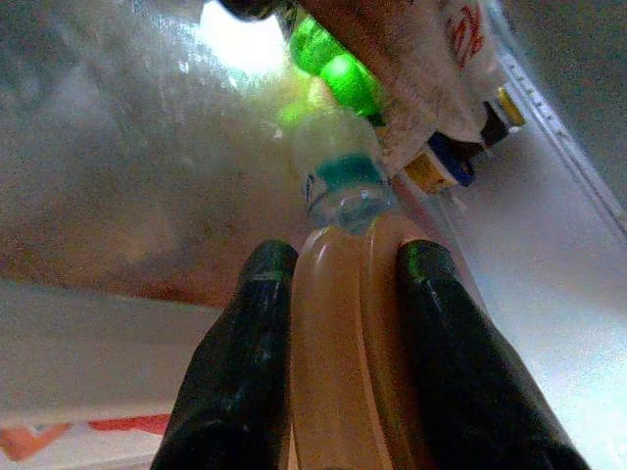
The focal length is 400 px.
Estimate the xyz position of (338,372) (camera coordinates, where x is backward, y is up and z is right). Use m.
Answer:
(-0.069, -0.024, 0.003)

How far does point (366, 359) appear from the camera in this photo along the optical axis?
0.070m

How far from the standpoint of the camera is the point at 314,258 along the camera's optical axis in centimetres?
8.1

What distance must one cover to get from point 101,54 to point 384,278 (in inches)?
7.53

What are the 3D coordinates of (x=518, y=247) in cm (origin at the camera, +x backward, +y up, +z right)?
(-46.8, -1.7, 23.3)

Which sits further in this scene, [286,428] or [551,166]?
[551,166]

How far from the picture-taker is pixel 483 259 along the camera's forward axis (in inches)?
19.35

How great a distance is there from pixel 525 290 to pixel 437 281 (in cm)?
44.2

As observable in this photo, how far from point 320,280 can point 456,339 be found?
27mm

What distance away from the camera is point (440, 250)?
8.6cm

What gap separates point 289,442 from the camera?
0.066 m

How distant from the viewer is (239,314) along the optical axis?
0.068 metres

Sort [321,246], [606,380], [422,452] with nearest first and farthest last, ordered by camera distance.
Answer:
1. [422,452]
2. [321,246]
3. [606,380]

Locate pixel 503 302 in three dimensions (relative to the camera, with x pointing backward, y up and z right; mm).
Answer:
(-470, -81, 216)

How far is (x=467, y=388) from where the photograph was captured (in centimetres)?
5.7

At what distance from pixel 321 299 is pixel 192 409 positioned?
0.029m

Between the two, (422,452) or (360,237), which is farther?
(360,237)

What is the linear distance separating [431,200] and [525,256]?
12.9cm

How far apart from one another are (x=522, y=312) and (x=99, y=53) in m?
0.463

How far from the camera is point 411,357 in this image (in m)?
0.069

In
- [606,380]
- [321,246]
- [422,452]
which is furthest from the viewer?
[606,380]

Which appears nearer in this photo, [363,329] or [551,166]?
[363,329]

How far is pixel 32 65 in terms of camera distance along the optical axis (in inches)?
6.53
